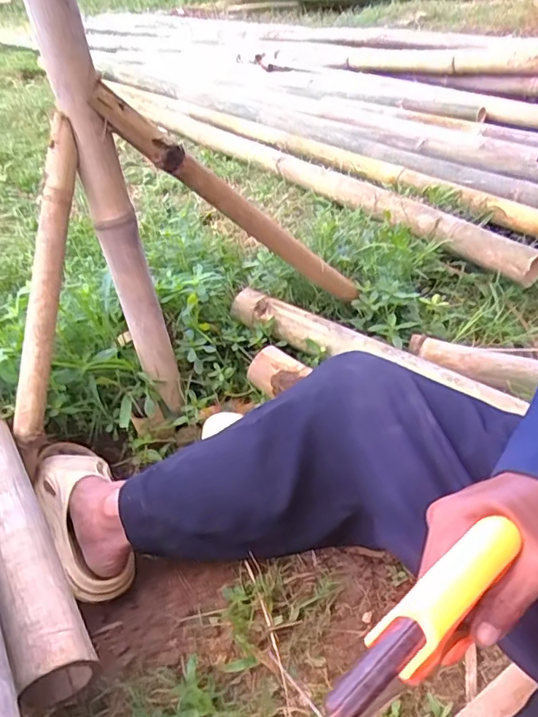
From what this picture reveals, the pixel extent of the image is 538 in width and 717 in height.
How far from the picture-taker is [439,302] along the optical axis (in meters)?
0.989

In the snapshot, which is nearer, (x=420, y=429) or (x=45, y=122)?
(x=420, y=429)

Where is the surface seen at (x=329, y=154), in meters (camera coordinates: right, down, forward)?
(0.165, -0.559, 1.445)

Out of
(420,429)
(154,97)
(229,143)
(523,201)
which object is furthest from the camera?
(154,97)

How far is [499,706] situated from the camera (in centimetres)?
47.2

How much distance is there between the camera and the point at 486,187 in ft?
4.083

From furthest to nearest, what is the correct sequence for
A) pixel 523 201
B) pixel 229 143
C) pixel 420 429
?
1. pixel 229 143
2. pixel 523 201
3. pixel 420 429

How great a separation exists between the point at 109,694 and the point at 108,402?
1.471ft

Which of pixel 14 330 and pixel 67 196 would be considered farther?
pixel 14 330

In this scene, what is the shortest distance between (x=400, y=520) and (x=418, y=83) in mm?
1548

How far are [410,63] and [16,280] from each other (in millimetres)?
1459

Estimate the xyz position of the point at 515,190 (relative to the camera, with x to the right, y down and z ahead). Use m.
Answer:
(0.563, -0.385, 1.206)

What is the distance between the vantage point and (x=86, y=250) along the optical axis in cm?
118.7

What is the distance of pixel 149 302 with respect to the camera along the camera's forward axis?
803mm

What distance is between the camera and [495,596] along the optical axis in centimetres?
30.5

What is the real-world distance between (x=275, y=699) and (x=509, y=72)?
180.1 cm

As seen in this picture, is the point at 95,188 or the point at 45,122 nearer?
the point at 95,188

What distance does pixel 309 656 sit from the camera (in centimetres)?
62.8

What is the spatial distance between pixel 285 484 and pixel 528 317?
747mm

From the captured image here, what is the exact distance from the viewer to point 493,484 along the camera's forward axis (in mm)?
335

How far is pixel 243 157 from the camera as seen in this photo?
151.5 cm

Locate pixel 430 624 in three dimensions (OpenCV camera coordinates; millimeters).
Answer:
(90, 147, 292)

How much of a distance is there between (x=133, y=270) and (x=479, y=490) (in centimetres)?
57.7
